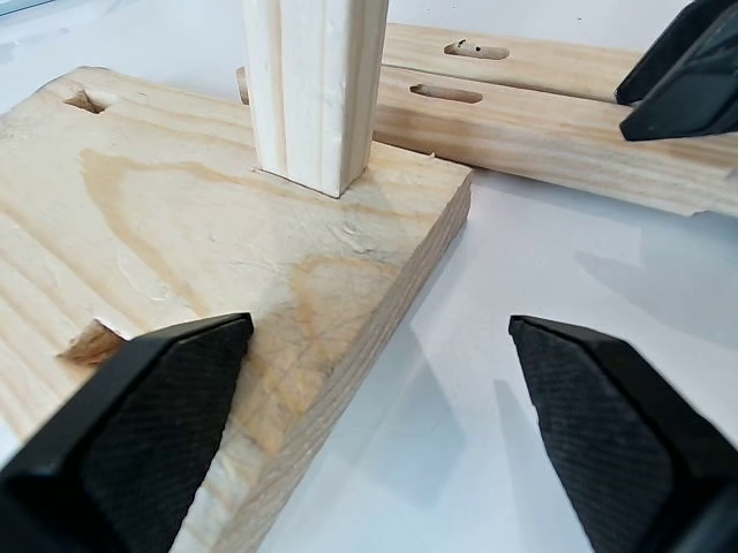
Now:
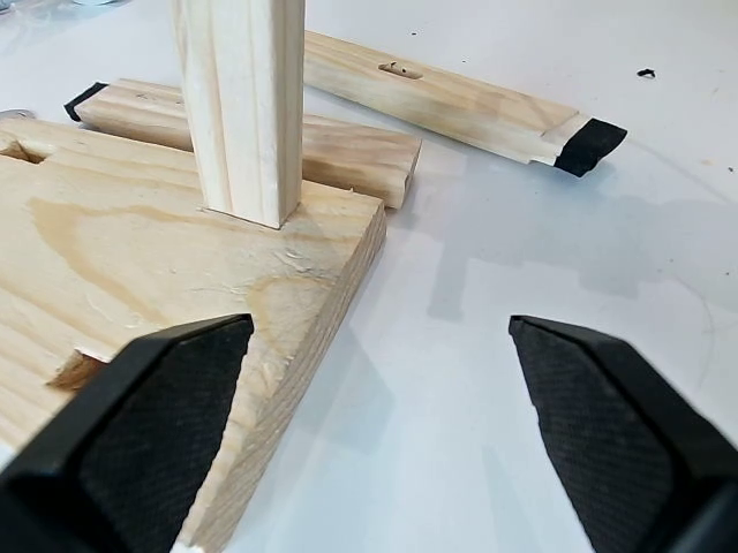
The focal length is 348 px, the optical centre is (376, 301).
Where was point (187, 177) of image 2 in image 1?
[243, 134]
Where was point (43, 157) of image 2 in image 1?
[104, 107]
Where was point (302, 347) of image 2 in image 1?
[351, 350]
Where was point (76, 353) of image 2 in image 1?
[95, 323]
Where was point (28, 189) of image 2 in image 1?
[83, 139]
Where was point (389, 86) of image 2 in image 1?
[488, 37]
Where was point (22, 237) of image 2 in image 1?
[68, 189]
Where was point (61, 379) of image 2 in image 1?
[76, 352]
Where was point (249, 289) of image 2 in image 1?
[295, 269]
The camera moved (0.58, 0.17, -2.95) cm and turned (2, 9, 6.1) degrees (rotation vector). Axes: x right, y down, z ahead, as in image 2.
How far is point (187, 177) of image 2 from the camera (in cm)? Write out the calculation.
In image 1: (243, 134)
Lens distortion: small
With the camera's turn undone = (243, 134) rotated by (-2, -9, -6.1) degrees = (161, 155)
Disparity in x = 161 - 187 = -26 px
Pixels from centre = 161 - 376 = -215 px
Depth = (focal length * move right - pixels from centre * move ahead) / disparity = (348 * 0.58 - (-215) * (-2.95)) / (-26) = (201.84 - 634.25) / (-26) = -432.41 / (-26) = 16.6 cm
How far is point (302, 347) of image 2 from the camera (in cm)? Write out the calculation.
In image 1: (351, 350)
Lens distortion: small
With the camera's turn undone = (351, 350) rotated by (-2, -9, -6.1) degrees = (301, 369)
Disparity in y = 369 - 347 = 22 px
Pixels from centre = 369 - 301 = 68 px
Depth = (focal length * move down - pixels from centre * move ahead) / disparity = (348 * 0.17 - 68 * (-2.95)) / 22 = (59.16 - (-200.6)) / 22 = 259.76 / 22 = 11.8 cm
